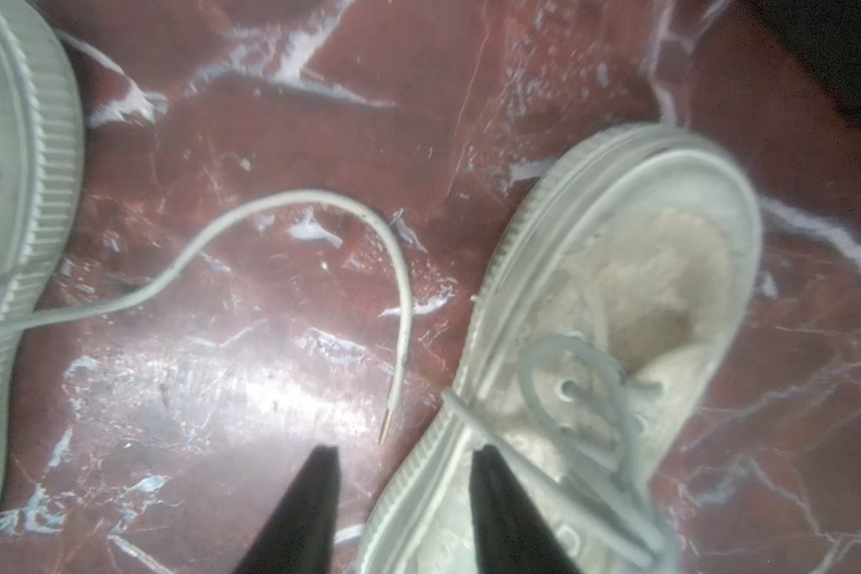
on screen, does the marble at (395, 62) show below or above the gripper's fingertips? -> above
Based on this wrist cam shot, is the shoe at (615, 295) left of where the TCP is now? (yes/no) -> no
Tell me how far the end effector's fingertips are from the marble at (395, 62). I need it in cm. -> 15.3 cm
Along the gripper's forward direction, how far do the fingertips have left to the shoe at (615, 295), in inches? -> 2.3 in
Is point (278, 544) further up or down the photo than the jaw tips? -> down
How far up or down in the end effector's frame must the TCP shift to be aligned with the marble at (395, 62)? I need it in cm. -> up 8.2 cm
